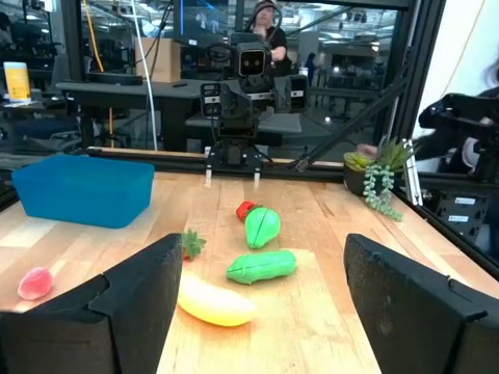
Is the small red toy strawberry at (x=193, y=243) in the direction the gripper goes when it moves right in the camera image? no
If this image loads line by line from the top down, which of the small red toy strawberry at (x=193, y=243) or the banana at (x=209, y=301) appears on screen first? the small red toy strawberry
